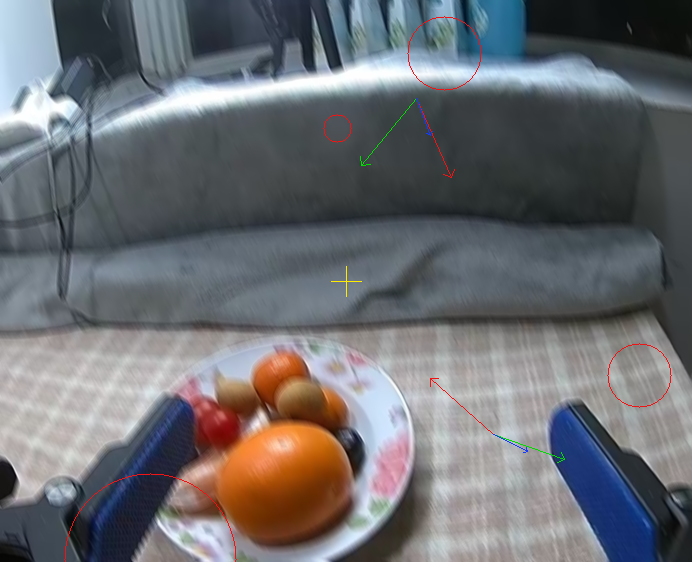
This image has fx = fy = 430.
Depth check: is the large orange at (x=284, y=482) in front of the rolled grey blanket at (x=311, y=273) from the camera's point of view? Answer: yes
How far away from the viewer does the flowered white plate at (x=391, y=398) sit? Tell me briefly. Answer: Approximately 27.2 cm.
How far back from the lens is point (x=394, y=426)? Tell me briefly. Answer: Somewhere near 25.6 cm.
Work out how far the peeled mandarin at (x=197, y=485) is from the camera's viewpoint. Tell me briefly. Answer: 22.1 cm from the camera.
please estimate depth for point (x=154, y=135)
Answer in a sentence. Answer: It's roughly 36.0 cm from the lens.
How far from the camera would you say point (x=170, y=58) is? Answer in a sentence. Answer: Its depth is about 99.2 cm.
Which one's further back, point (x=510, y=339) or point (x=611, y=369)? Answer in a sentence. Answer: It would be point (x=510, y=339).
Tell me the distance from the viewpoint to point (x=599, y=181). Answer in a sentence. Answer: It's about 33.5 cm away.
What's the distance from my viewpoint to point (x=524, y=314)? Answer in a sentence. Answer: The camera is 35.2 cm from point (x=524, y=314).
